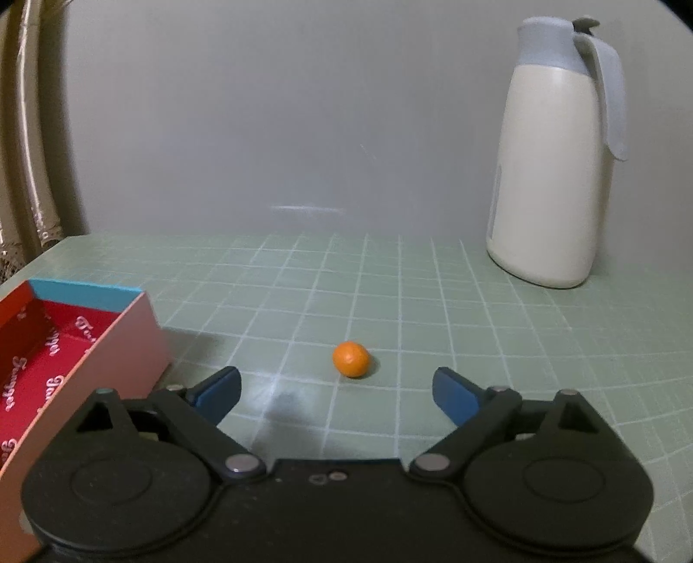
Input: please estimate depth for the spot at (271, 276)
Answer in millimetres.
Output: 298 mm
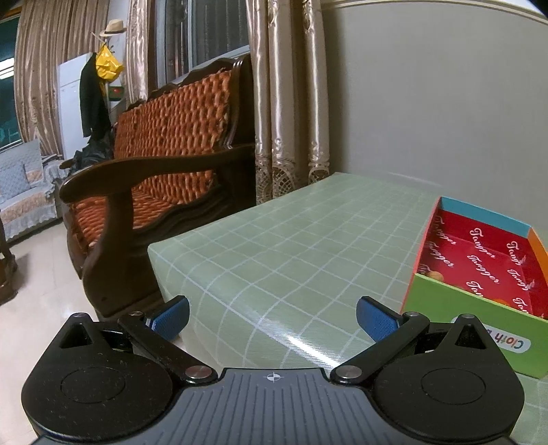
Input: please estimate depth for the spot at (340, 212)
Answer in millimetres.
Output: 412 mm
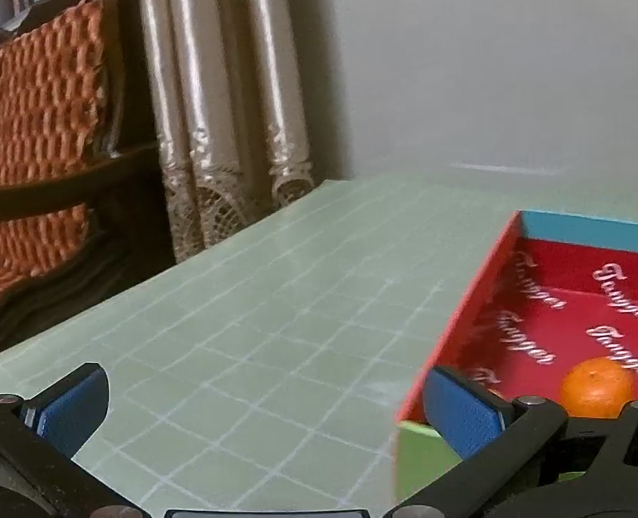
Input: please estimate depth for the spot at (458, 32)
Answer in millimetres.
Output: 584 mm
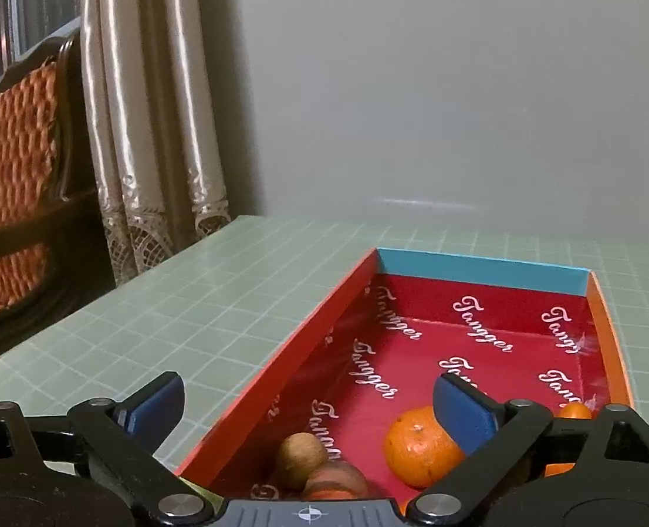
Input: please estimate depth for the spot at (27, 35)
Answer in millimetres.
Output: 1034 mm
